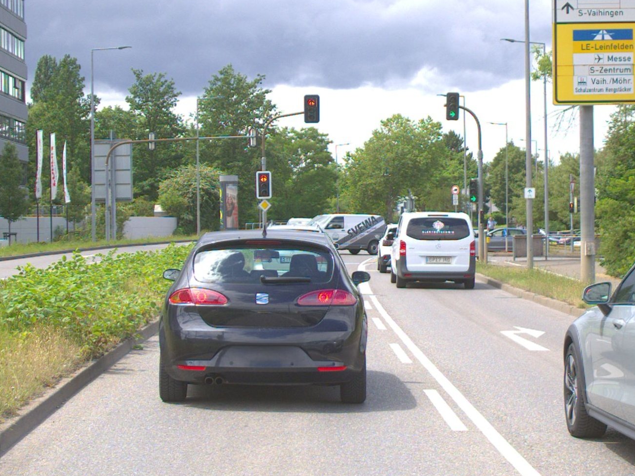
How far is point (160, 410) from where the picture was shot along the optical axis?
13.7 meters

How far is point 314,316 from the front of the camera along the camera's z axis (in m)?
13.1

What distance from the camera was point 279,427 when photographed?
41.3ft

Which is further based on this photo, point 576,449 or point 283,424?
point 283,424

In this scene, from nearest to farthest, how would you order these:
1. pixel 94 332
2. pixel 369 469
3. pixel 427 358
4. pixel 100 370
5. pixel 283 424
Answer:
pixel 369 469
pixel 283 424
pixel 100 370
pixel 94 332
pixel 427 358

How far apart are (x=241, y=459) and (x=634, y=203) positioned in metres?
46.8

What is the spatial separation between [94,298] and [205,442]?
23.5 ft

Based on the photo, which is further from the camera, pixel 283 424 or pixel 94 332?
pixel 94 332

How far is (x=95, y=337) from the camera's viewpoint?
16.8 meters

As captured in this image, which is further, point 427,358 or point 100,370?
point 427,358

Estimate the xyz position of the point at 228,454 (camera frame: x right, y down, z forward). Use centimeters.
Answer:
(-59, 141, 1105)

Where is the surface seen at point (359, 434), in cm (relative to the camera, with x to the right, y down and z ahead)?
(31, 143, 1227)

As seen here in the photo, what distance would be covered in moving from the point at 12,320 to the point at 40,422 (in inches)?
156

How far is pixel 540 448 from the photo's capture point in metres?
11.5

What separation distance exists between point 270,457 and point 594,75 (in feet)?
86.1

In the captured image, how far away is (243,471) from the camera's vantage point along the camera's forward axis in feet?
33.4

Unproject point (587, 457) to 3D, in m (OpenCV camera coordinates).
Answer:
(1.78, 1.44, 11.08)

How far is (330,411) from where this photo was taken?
1362 centimetres

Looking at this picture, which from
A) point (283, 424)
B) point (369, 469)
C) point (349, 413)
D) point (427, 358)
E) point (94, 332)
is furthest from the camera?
point (427, 358)

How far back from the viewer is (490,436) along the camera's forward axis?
39.7ft

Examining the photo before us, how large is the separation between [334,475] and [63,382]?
429cm

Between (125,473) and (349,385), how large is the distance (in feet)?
11.0

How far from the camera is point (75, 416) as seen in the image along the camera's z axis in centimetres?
1296
